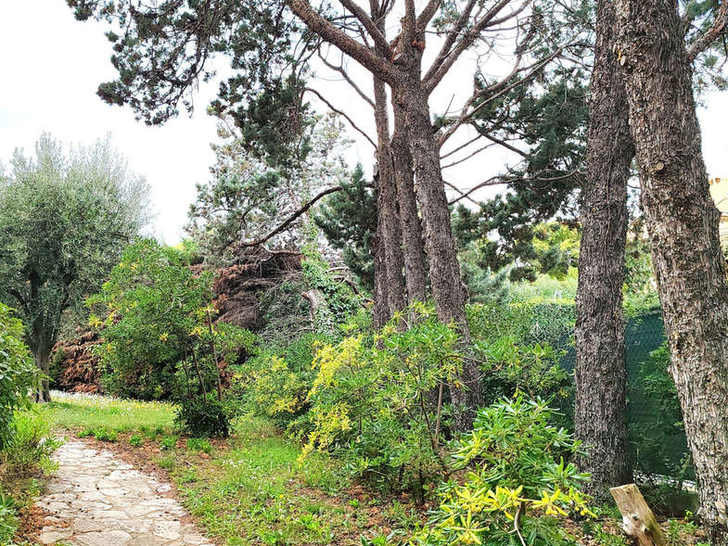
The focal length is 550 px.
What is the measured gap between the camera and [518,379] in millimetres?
5063

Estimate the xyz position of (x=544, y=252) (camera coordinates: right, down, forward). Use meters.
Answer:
(4.00, -0.44, 12.79)

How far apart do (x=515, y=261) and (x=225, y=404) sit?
7.50 meters

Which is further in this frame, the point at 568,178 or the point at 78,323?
the point at 78,323

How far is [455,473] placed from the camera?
520 cm

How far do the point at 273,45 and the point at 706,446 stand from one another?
324 inches

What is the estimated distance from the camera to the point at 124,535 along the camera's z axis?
4.72m

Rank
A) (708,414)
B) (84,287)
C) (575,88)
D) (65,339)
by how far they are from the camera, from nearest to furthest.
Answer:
(708,414)
(575,88)
(84,287)
(65,339)

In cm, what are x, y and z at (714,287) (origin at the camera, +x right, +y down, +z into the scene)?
(213, 10, 359)

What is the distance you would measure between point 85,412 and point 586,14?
1166 centimetres

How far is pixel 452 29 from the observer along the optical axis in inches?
349

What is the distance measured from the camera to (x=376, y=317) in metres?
10.0

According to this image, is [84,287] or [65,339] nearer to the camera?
[84,287]

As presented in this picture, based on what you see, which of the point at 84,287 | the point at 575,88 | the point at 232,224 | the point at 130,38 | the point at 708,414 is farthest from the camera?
the point at 84,287

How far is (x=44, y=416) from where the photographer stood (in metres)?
7.68

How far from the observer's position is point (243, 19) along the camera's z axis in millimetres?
8809

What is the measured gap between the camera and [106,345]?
881 cm

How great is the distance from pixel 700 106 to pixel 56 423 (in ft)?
38.6

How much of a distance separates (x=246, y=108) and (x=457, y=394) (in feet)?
19.9

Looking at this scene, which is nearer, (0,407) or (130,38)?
(0,407)

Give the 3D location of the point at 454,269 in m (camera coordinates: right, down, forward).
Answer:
(1.11, -0.04, 7.00)

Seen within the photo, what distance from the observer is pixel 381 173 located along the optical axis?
987 centimetres

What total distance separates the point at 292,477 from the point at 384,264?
5173 mm
